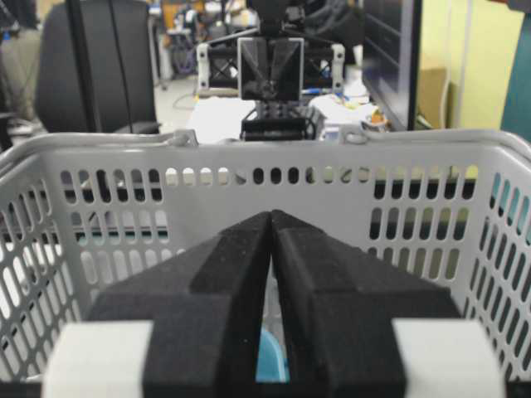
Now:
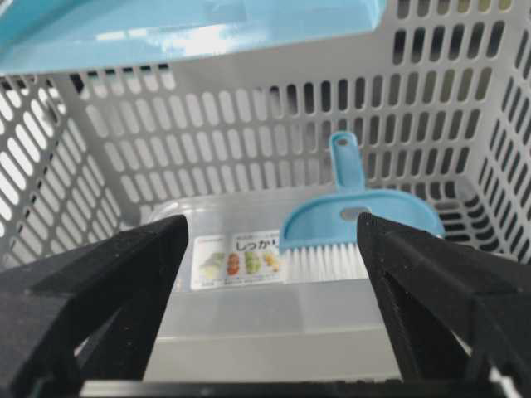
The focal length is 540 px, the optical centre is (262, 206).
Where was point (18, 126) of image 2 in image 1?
[16, 258]
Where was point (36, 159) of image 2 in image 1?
[25, 293]
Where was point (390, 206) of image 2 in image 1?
hidden
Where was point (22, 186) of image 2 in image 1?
[6, 317]
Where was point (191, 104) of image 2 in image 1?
hidden
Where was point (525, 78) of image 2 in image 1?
[489, 259]
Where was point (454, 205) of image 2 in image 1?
hidden
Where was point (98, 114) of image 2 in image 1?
[91, 260]
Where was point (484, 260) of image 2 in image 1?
on the gripper
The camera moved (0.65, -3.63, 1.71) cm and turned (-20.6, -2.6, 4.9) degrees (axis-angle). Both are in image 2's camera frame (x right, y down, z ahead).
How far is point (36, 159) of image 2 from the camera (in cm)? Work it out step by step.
Same point in image 1: (25, 293)
Lens distortion: small
Corrected for the turn = (25, 293) rotated by (20.6, 2.6, -4.9) degrees = (53, 116)
Shift in y = 116 - 159 = -43 px
Pixels from centre = 116 - 206 = -90 px
Depth = (focal length * move down - pixels from centre * move ahead) / shift = (540 * (-3.63) - (-90) * 1.71) / (-43) = (-1960.2 - (-153.9)) / (-43) = -1806.3 / (-43) = 42.0 cm
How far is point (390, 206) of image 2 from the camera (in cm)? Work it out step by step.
Same point in image 1: hidden, so can't triangulate
Depth by eye ~ 42.3 cm
